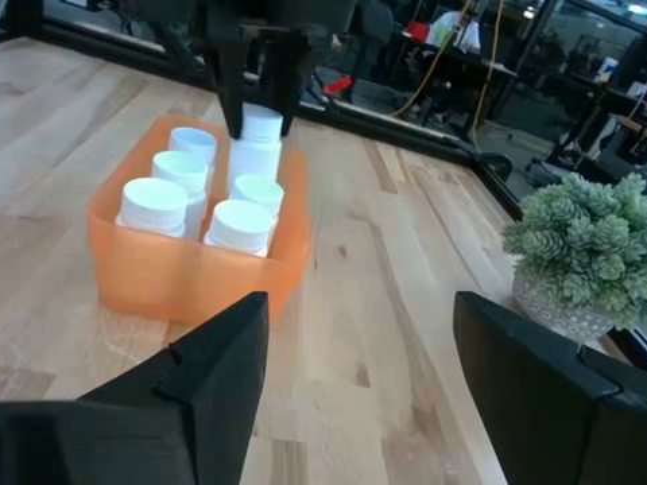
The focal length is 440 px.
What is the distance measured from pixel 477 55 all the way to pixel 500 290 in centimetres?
342.1

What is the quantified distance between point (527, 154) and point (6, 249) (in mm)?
4000

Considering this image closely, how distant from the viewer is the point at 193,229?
31.6 cm

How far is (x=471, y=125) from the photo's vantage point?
11.964ft

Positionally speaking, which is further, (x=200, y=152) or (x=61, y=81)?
(x=61, y=81)

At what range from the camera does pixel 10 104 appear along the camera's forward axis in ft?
1.479

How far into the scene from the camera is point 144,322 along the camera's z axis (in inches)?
10.69

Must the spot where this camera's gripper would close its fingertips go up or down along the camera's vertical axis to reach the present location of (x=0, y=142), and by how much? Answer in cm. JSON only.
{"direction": "up", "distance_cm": 10.7}

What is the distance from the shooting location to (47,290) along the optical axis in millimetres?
269

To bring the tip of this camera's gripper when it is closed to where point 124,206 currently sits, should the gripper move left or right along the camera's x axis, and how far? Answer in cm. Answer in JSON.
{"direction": "left", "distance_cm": 12.5}

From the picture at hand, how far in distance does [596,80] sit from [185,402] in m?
4.134

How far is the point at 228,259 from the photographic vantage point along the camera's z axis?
0.247m

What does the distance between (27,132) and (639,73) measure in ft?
13.688

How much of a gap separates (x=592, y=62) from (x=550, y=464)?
4298mm

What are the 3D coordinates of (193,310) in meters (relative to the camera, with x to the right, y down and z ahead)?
(-0.080, 0.042, 0.270)

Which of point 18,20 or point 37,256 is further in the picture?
point 18,20

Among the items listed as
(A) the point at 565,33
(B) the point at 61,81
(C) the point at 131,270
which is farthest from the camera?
(A) the point at 565,33

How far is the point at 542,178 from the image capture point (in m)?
3.394

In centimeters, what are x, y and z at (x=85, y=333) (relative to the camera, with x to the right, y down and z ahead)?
(-13.7, 5.2, 25.2)

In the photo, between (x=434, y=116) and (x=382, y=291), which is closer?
(x=382, y=291)

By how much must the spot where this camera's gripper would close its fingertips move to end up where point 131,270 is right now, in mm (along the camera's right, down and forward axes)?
(-121, -3, 139)

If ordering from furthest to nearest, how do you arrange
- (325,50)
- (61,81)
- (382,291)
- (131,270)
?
(61,81), (382,291), (325,50), (131,270)

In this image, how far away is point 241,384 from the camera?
0.274 feet

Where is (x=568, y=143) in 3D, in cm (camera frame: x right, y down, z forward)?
(198.1, -80.1, 347.4)

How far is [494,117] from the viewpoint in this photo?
3.732m

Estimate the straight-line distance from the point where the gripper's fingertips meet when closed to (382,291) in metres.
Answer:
0.274

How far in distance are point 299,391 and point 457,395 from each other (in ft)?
0.380
